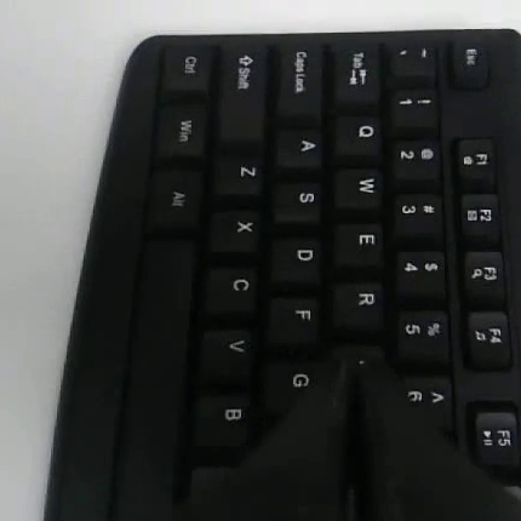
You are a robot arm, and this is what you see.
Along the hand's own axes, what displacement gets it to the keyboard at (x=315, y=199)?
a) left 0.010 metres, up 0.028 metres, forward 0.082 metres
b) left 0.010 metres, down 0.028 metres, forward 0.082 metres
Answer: a) left 0.010 metres, up 0.028 metres, forward 0.082 metres
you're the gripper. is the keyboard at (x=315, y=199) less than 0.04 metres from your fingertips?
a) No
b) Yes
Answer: a) No
